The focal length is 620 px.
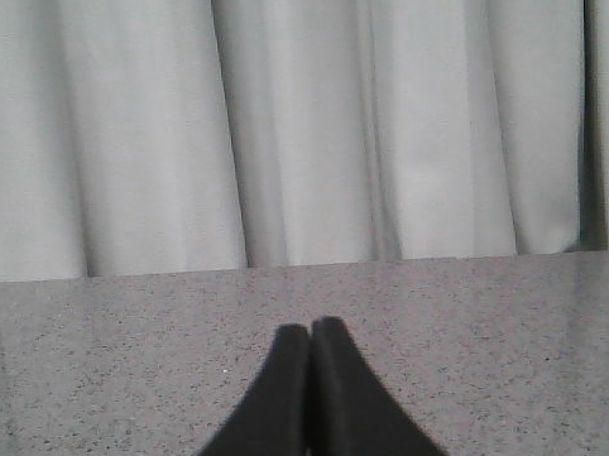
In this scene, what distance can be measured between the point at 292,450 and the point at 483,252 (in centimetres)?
63.4

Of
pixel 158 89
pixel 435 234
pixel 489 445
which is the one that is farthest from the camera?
pixel 435 234

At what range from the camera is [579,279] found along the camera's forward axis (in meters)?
0.601

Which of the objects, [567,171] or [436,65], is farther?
[567,171]

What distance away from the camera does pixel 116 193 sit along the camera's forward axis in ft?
2.193

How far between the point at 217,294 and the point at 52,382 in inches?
6.94

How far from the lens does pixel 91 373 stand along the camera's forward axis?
1.559 ft

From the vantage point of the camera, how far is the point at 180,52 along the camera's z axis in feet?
1.955

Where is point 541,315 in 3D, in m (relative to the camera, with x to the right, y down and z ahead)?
(0.202, 0.074, 0.532)

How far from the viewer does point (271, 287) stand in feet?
2.010

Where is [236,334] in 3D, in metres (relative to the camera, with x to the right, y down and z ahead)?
(-0.057, 0.089, 0.523)

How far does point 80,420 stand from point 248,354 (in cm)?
12.9

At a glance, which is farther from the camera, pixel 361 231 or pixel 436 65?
pixel 361 231

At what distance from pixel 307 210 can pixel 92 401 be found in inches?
11.65

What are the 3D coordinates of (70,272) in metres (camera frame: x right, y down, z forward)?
(-0.247, 0.046, 0.661)

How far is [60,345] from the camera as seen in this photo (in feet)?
1.704

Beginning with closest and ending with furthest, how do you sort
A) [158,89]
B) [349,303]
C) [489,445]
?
[489,445] < [349,303] < [158,89]

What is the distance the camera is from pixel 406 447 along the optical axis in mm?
74

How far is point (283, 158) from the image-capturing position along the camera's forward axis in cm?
64.4

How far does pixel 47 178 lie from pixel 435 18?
0.422 meters

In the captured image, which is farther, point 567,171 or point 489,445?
point 567,171

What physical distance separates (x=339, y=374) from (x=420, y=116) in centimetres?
57.2

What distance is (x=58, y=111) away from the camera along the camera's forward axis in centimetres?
62.5
